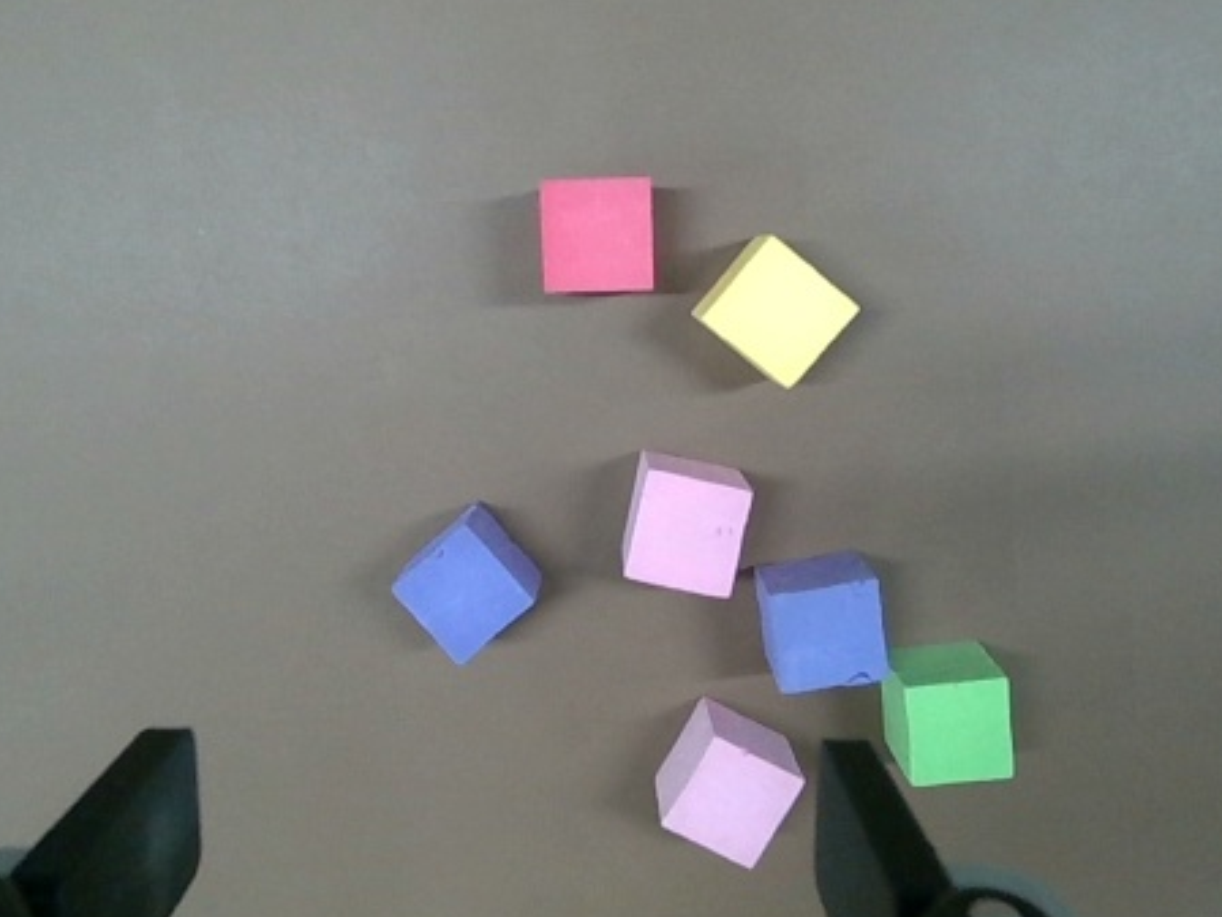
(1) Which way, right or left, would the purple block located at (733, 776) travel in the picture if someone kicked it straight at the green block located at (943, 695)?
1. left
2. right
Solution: 2
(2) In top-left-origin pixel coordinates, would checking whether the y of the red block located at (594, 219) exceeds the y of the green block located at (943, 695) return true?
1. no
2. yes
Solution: 1
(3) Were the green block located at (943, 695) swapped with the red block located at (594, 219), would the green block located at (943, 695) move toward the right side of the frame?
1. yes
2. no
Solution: 2
